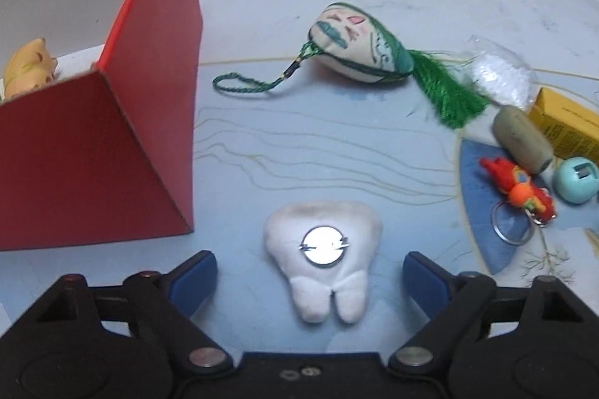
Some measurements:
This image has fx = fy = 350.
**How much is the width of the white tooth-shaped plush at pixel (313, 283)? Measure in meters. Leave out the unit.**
0.041

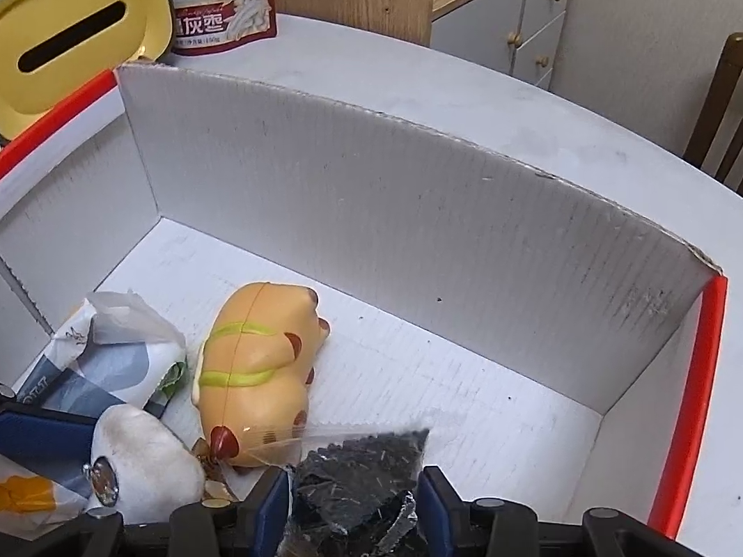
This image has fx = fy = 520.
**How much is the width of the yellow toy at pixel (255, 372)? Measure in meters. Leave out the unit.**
0.044

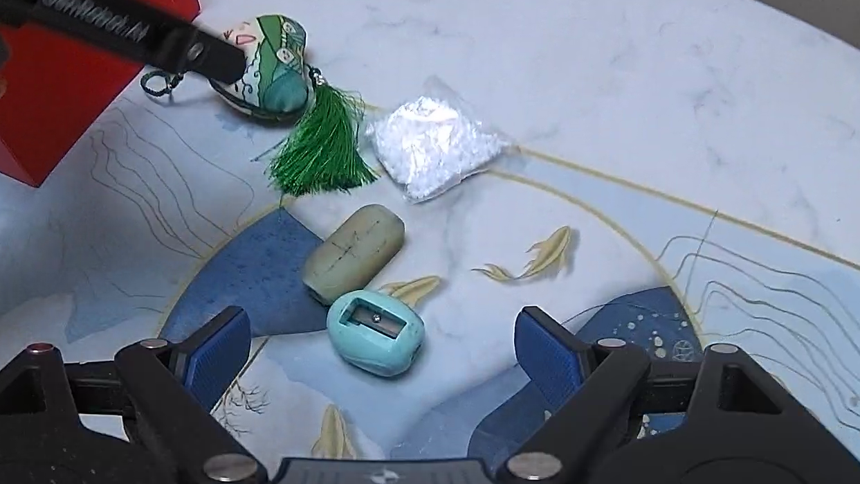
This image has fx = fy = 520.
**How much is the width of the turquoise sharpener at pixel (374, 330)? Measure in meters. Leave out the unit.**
0.037

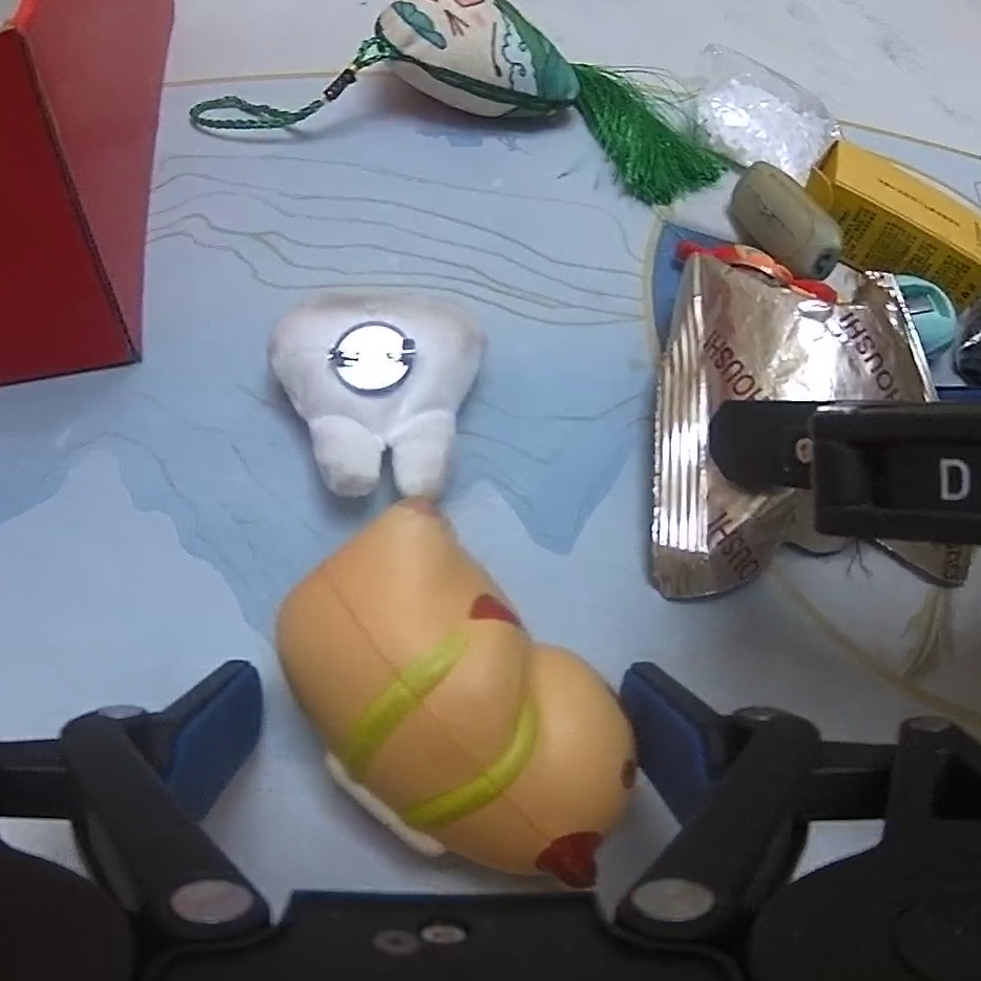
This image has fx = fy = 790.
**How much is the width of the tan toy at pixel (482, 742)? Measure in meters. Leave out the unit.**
0.041

